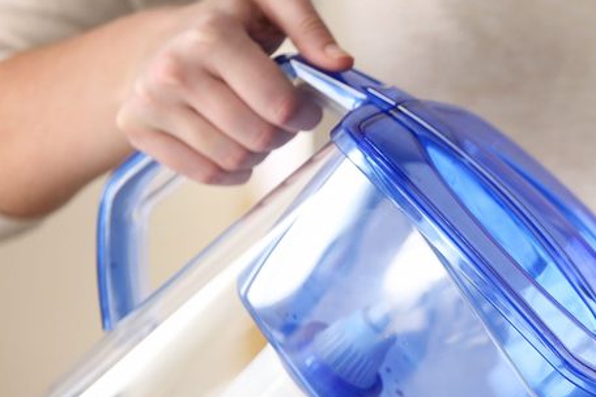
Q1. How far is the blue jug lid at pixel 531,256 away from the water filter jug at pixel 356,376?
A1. 3.6 inches

